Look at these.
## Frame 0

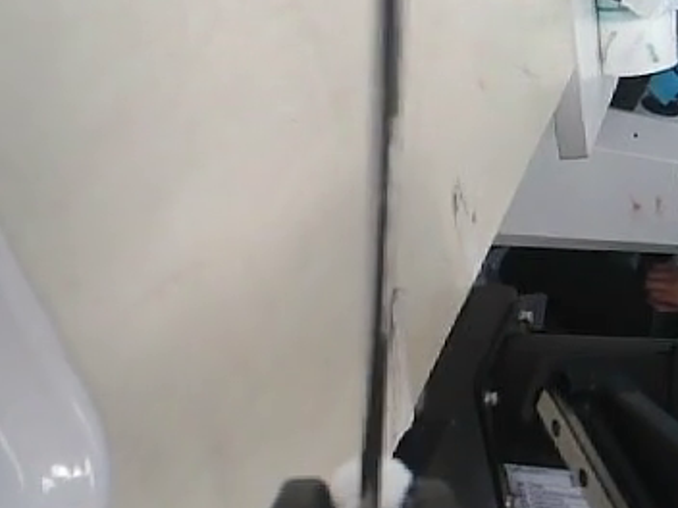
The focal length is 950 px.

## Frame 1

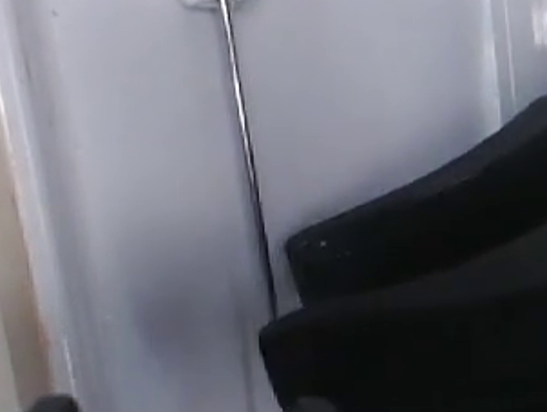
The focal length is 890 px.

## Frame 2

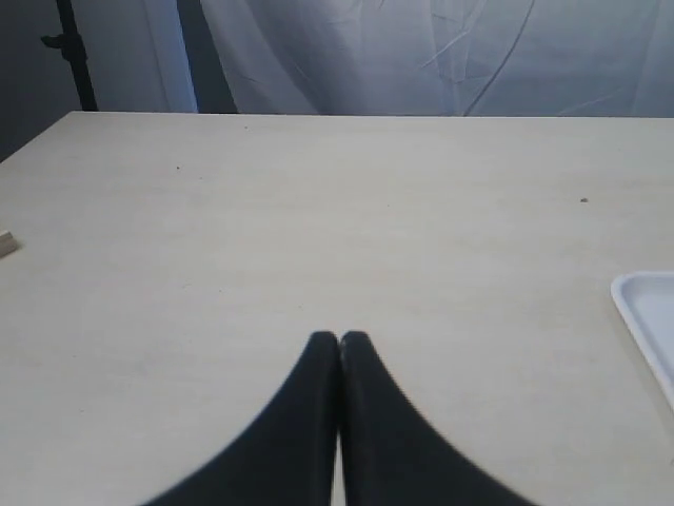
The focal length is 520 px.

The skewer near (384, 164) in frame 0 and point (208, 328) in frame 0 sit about 15.4 centimetres from each other.
